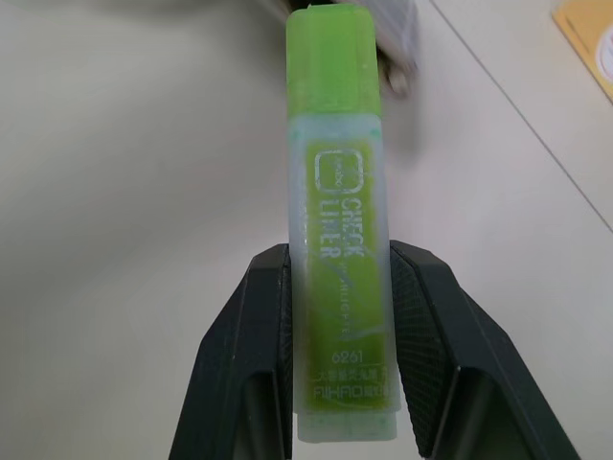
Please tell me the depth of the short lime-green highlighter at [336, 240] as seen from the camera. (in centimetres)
8.4 cm
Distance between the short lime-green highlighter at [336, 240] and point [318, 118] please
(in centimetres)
3.0 cm
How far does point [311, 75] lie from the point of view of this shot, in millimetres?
94 mm
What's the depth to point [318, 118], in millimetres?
91 mm
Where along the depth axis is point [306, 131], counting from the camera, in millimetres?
90 mm
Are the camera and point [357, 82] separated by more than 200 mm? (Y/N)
N
